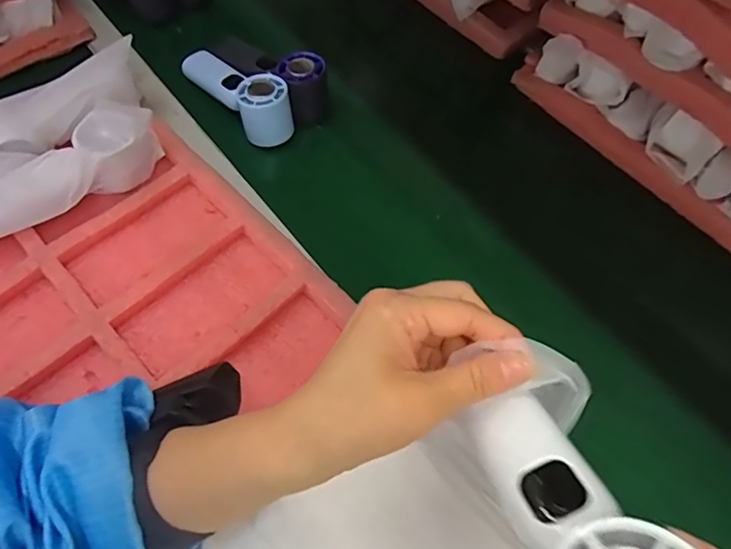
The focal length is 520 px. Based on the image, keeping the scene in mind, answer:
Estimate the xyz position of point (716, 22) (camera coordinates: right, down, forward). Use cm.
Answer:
(30.0, -21.6, 45.4)

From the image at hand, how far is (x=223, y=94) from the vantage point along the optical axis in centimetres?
56.4

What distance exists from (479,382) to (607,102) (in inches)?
18.69

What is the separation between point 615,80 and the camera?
0.572 m

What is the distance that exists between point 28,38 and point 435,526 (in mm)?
648

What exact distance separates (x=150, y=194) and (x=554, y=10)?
479mm

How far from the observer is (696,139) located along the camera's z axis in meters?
0.532

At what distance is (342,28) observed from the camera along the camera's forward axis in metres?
0.877

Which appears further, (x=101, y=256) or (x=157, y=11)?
(x=157, y=11)

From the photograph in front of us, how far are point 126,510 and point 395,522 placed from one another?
0.169 metres

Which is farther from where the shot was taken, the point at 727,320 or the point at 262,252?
the point at 727,320

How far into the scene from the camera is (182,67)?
591mm

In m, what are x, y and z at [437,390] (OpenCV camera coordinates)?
(0.032, 0.052, 0.243)

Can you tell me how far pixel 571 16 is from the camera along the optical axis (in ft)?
1.877

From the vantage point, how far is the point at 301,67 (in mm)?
561

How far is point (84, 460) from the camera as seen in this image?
271mm

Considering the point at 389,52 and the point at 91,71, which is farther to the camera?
the point at 389,52

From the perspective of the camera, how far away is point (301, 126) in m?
0.583

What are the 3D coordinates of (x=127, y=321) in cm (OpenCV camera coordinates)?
(-20.2, 4.0, 43.6)

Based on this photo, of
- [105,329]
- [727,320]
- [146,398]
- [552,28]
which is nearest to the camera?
[146,398]

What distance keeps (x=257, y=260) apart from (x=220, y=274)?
35 mm

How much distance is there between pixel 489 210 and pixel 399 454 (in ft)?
1.413

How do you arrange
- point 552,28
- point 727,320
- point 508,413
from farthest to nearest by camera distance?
point 552,28 → point 727,320 → point 508,413
